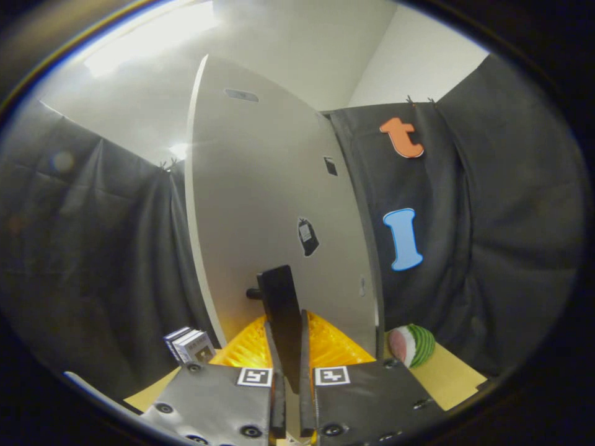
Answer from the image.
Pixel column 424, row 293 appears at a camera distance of 0.774 m.
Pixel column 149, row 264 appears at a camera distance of 0.805 m.
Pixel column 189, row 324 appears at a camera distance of 0.894 m.
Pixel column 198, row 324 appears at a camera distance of 0.930 m.
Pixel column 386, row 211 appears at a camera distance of 0.839 m.
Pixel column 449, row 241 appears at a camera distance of 0.737 m.
